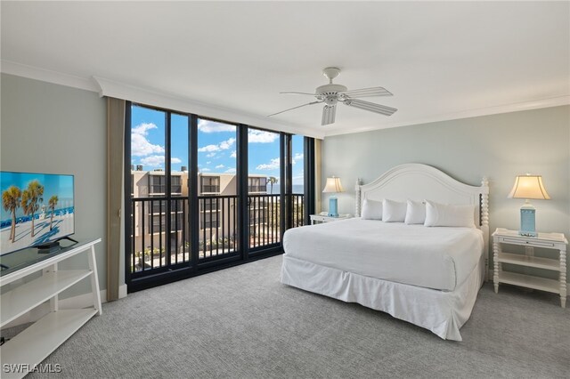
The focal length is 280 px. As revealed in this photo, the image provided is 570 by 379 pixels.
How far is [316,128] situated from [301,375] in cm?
454

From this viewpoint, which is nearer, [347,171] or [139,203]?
[139,203]

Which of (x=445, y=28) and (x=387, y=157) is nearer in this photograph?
(x=445, y=28)

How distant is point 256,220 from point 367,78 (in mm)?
3316

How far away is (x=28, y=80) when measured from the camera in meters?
2.71

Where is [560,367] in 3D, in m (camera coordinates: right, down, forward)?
(1.94, 1.26, 2.01)

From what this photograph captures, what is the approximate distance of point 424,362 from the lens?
2.07 m

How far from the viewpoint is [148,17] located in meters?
1.91

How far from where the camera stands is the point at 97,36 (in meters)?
2.15

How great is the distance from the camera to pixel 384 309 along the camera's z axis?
2.73 m

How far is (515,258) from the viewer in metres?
3.45

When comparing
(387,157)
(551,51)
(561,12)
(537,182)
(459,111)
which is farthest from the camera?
(387,157)

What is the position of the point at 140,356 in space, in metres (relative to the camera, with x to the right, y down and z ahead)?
(-1.10, 1.27, 2.16)

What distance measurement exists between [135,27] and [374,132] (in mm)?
4211

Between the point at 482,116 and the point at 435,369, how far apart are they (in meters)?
3.58

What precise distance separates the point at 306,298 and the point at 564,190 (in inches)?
135

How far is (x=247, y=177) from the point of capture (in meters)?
4.75

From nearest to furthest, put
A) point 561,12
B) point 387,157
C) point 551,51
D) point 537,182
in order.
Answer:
1. point 561,12
2. point 551,51
3. point 537,182
4. point 387,157

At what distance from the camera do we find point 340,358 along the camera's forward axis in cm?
214

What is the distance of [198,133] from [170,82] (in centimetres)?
111

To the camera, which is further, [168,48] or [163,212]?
[163,212]

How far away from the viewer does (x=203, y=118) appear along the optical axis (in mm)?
4219

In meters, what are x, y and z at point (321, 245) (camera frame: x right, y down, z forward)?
(0.41, 0.64, 3.27)
